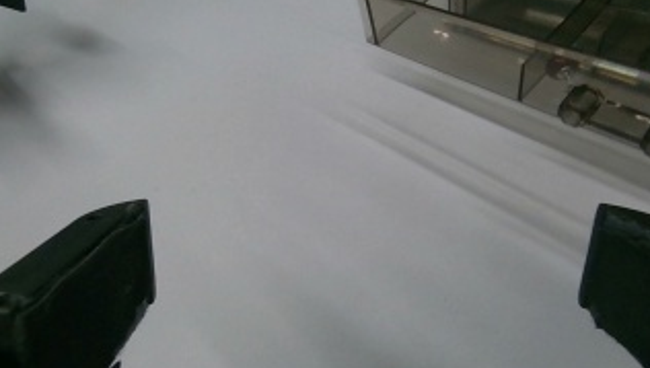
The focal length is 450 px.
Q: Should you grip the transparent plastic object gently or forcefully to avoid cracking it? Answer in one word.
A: Gently
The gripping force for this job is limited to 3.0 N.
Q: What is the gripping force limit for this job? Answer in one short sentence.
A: The gripping force limit is 3.0 N.
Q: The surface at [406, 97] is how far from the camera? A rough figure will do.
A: 9 in or so.
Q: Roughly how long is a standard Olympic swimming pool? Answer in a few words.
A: 50 metres long
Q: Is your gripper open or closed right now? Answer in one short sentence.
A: Your gripper is open.
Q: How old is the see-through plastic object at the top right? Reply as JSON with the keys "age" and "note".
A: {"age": null, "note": "The age can't be told from a photo."}
